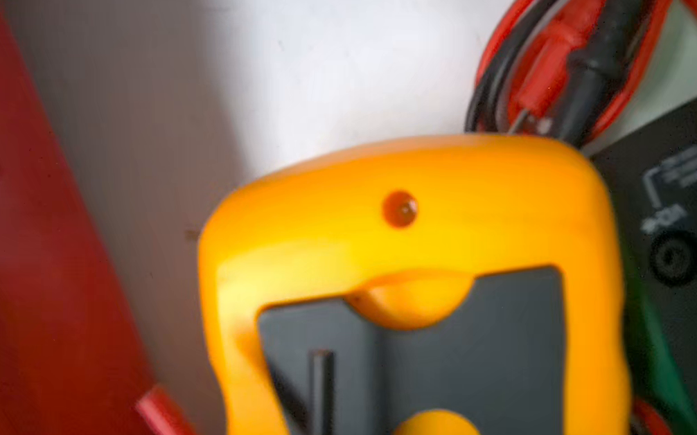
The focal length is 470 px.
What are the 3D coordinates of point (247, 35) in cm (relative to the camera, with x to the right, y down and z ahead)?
(-2.0, -3.5, 11.5)

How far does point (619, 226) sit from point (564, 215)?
0.02m

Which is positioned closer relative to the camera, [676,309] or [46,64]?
[676,309]

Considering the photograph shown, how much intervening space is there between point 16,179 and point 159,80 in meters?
0.04

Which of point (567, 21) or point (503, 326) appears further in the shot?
point (567, 21)

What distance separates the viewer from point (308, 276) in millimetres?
68

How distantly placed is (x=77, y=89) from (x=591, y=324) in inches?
4.45

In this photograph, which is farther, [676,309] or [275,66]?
[275,66]

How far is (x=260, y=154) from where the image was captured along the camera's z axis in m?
0.11

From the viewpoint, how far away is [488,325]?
0.209 feet

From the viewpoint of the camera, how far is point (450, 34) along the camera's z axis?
4.27 inches

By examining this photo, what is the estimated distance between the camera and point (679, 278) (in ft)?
0.24

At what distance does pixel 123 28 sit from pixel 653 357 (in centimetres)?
12.6

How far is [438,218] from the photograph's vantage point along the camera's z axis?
6.5cm

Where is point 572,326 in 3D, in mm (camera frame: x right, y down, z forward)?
(32, 14, 61)

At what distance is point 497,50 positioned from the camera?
0.10 metres

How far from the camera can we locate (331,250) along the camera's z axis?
0.07m

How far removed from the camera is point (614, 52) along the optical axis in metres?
0.08

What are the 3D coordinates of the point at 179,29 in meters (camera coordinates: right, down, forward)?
(-0.033, -0.036, 0.117)

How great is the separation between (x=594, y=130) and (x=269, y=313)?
69 millimetres

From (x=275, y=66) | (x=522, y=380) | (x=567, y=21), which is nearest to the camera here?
(x=522, y=380)

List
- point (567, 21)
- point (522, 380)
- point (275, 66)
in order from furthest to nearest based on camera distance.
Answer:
point (275, 66) → point (567, 21) → point (522, 380)

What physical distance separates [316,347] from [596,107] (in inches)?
2.62
